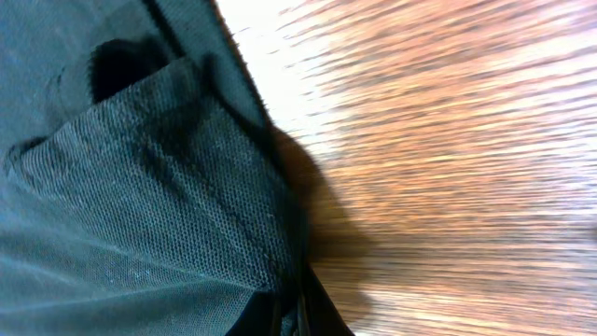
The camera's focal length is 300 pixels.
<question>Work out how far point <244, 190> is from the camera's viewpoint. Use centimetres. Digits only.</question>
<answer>7.8</answer>
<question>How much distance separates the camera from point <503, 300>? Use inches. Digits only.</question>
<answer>2.9</answer>
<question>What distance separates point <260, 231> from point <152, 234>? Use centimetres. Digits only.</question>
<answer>3.3</answer>
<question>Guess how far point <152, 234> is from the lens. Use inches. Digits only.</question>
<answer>3.4</answer>
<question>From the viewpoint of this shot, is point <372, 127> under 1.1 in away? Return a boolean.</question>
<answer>False</answer>
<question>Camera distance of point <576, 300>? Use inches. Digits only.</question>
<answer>2.6</answer>
